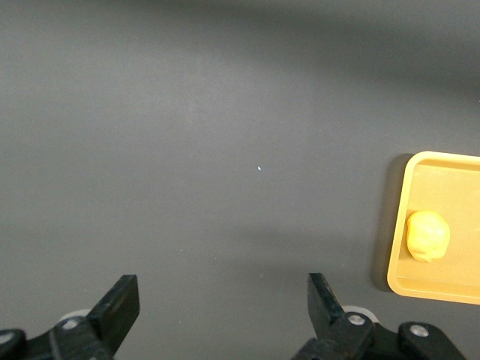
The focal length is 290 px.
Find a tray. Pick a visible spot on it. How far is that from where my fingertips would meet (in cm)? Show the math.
Where the fingertips would meet: pixel (224, 293), depth ≈ 16.4 cm
Tray: pixel (440, 181), depth ≈ 52.6 cm
Ahead = object depth − fingertip depth = 52.6 − 16.4 = 36.2 cm
Right of the fingertips ≈ 37.2 cm
Down from the fingertips ≈ -6.5 cm
Total distance = √(ahead² + right² + down²) = √(36.2² + 37.2² + (-6.5)²) = 52.3 cm
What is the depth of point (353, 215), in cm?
53.7
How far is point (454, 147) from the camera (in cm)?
52.1
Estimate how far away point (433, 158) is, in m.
0.504
